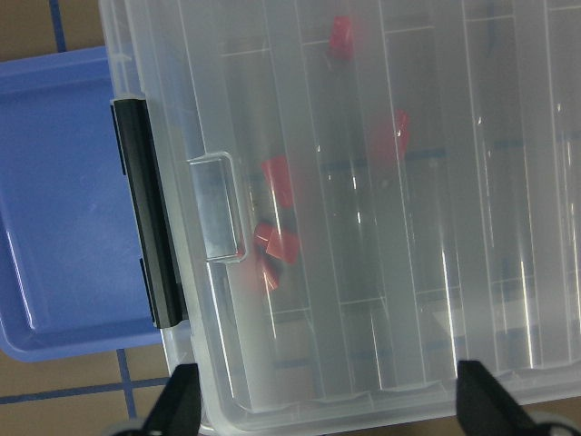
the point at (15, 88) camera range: 472 millimeters
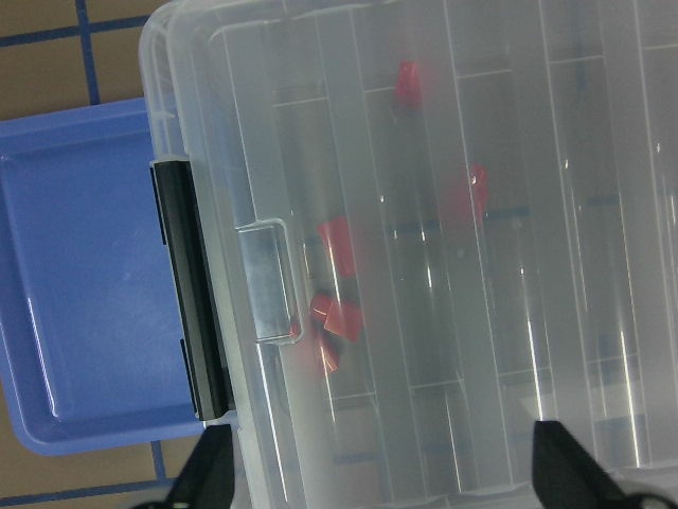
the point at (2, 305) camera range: 487 millimeters
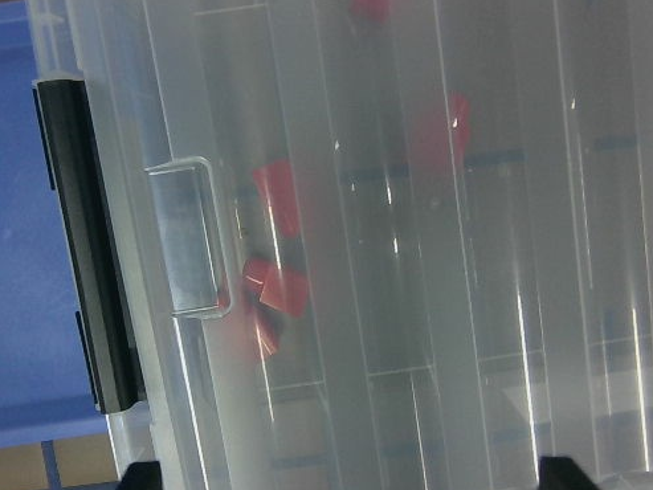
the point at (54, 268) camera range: 491 millimeters
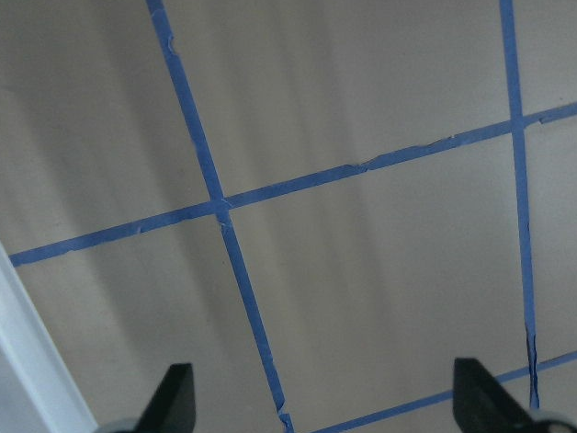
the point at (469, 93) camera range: 318 millimeters
